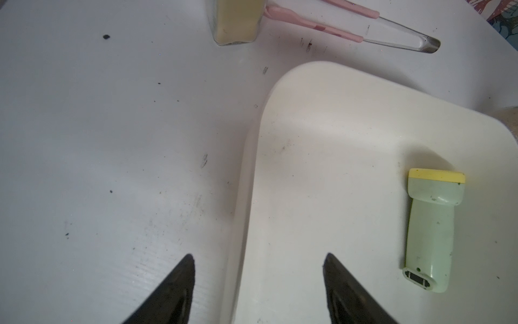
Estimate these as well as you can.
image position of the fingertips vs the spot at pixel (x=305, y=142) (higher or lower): lower
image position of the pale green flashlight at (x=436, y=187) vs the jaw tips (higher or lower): higher
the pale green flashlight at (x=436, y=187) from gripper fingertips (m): 0.210
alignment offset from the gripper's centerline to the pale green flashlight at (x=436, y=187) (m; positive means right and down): (0.187, 0.023)
